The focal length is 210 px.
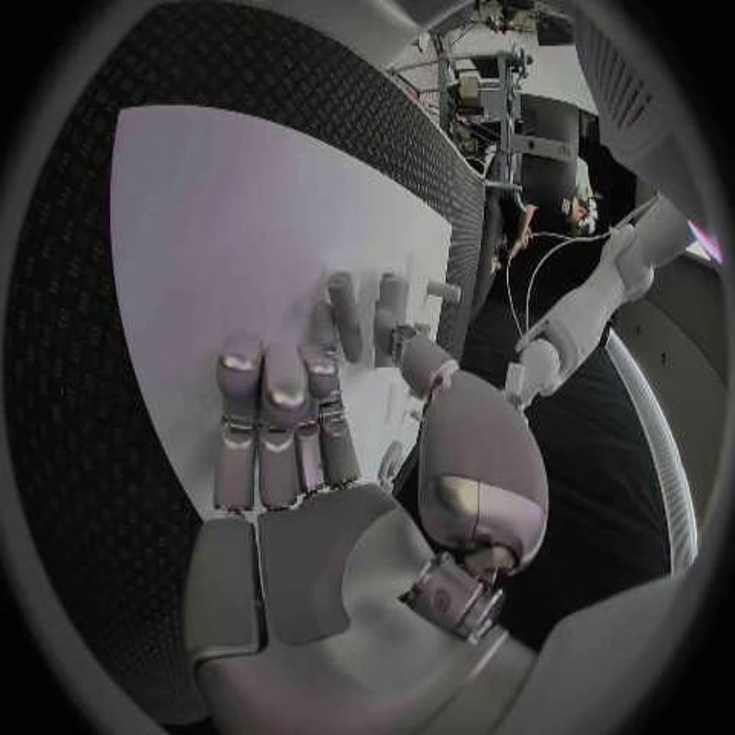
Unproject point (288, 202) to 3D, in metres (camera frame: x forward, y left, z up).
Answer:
(0.092, 0.039, 0.070)

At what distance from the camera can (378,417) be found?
24.7 centimetres

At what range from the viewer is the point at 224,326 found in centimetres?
8.6

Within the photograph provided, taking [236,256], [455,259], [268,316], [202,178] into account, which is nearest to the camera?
[202,178]

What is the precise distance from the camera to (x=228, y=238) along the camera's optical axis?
0.075 meters

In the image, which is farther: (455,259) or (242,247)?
(455,259)

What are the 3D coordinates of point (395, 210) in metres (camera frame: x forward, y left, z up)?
(0.166, -0.031, 0.114)

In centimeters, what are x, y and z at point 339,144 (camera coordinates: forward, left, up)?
(10.2, 1.5, 11.4)

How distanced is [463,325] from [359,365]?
1.728 ft

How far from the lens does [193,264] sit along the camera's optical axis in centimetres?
6.6

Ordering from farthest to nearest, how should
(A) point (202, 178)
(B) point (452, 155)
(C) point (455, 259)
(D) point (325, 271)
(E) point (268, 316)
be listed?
(C) point (455, 259), (B) point (452, 155), (D) point (325, 271), (E) point (268, 316), (A) point (202, 178)

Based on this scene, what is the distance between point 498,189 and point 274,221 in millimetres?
1270

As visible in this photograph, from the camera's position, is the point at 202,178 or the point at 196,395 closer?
the point at 202,178

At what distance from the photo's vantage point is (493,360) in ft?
5.217

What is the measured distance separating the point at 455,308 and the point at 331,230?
1.333 ft

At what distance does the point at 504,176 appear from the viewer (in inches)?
30.15

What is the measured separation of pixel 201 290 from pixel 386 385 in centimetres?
20.0

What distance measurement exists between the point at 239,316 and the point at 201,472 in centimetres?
7.4

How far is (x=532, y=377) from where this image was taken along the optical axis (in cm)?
30.4

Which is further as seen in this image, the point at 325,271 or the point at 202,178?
the point at 325,271

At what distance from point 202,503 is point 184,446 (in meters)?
0.036

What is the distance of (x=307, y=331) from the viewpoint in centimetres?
12.8

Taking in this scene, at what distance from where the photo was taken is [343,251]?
0.133 meters
